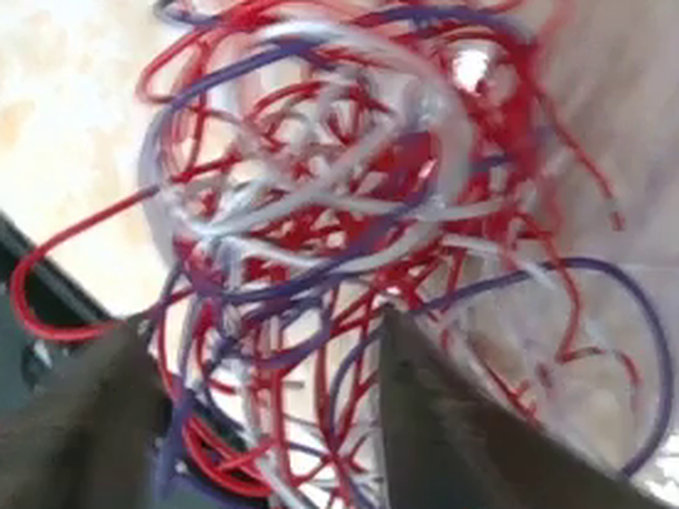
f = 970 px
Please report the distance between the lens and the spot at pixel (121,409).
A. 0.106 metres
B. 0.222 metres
A
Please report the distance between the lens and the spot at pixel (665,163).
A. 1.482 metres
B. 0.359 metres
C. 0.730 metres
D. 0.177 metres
D
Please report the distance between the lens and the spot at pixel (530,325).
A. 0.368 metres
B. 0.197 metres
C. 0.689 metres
B
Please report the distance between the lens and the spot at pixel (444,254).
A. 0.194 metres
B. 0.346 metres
A
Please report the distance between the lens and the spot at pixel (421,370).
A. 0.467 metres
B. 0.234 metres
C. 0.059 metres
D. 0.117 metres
D
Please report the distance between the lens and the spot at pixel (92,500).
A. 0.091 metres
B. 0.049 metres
A
